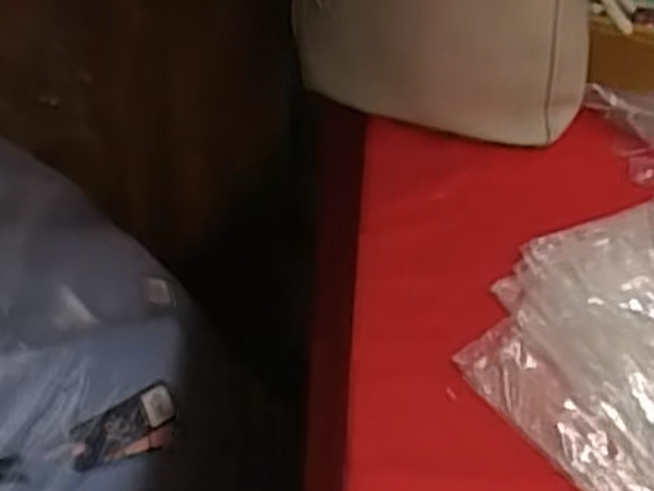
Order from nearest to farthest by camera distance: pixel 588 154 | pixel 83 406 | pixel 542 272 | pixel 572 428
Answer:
pixel 572 428
pixel 542 272
pixel 588 154
pixel 83 406

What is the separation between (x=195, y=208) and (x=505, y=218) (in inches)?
16.91

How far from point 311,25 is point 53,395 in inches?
16.46

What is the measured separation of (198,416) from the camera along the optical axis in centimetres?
104.9

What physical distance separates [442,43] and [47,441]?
0.511 metres

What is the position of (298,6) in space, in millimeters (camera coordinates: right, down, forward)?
(-25, -208, 849)

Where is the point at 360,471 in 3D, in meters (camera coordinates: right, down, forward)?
(0.021, 0.143, 0.609)

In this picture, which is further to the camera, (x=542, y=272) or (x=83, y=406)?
(x=83, y=406)

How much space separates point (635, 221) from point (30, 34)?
1.961 feet

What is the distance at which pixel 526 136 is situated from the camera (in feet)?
2.700

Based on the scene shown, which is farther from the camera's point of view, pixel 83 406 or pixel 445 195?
pixel 83 406

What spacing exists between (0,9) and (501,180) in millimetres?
507

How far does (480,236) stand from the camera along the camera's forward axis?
29.87 inches

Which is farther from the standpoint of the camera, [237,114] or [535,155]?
[237,114]

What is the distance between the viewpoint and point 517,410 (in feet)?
2.134

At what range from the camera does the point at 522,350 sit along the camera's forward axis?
68.1 centimetres

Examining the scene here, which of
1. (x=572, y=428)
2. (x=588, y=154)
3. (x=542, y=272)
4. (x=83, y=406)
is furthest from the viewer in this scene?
(x=83, y=406)

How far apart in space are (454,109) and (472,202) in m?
0.086

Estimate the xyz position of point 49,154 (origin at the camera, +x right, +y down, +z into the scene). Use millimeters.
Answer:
(-304, -100, 1056)

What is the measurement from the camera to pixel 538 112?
80.0 cm

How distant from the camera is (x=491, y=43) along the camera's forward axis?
2.455 ft

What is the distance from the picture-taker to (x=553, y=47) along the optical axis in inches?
29.39

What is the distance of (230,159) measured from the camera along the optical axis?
103.9 cm
